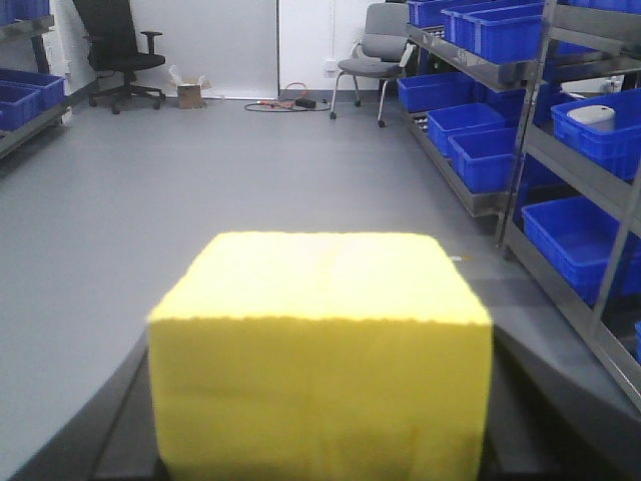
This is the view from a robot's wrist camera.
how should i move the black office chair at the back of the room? roll it slowly on its wheels and keep clear of the cable on the floor nearby.
what is distance of the spot at (468, 457) to the camera
Round it. Reply in plain English. 8 cm, roughly.
depth of the spot at (289, 305)
Round it. Reply in plain English. Maybe 7 cm.
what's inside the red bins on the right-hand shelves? those bins are blue, not red.
How far is the yellow foam block @ (321, 352) from me, looking through this camera? Round it. Reply in plain English. The camera is 7 cm from the yellow foam block @ (321, 352).
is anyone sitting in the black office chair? no, the black chair is empty.
